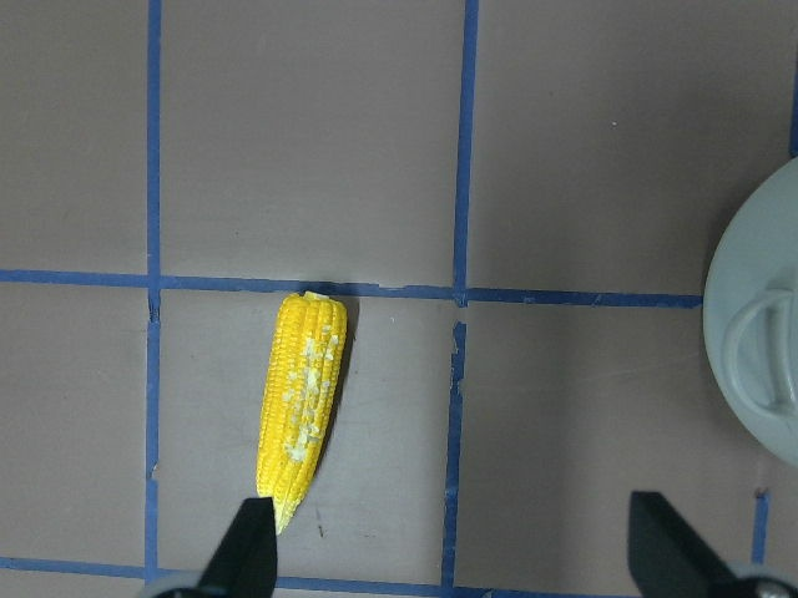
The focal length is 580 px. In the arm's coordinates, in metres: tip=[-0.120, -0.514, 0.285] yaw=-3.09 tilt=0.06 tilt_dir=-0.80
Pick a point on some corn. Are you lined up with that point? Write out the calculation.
Corn: at (312, 320)
Where the gripper would land: (434, 353)
Error right in the image ≈ -0.086 m
Error up in the image ≈ 0.030 m
Image right, in the arm's axes = (cos(yaw), sin(yaw)) = (cos(-3.09), sin(-3.09)) = (-0.999, -0.052)
Image up, in the arm's axes = (-sin(yaw), cos(yaw)) = (0.052, -0.999)
Move = error right × image right + error up × image up = -0.086 × (-0.999, -0.052) + 0.030 × (0.052, -0.999) = (0.087, -0.025) m
New position = tip + move = (-0.120, -0.514) + (0.087, -0.025) = (-0.033, -0.539) m
Distance to move = √(0.087² + (-0.025)²) = 0.091 m
Lined up (within 0.02 m)? 0.091 ≥ 0.02, so no
